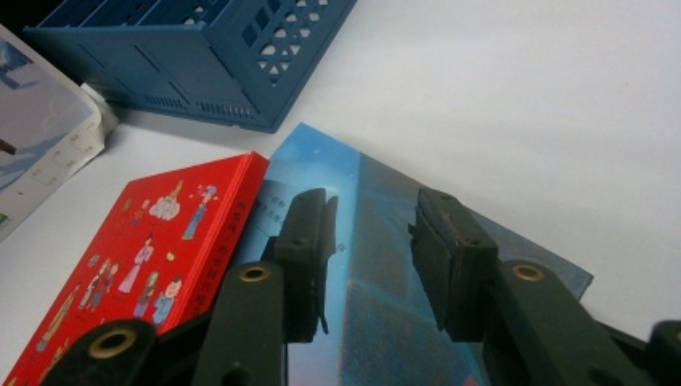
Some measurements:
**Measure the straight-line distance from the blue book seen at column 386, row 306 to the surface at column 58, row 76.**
Just about 33.2 cm.

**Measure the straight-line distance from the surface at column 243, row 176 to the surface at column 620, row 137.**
Just about 20.2 cm.

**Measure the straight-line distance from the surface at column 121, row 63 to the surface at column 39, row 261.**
Just about 18.1 cm.

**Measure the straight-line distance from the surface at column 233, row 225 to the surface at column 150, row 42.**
Just about 15.9 cm.

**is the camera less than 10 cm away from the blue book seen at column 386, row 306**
no

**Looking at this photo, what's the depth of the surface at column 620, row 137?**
Around 18.7 cm.

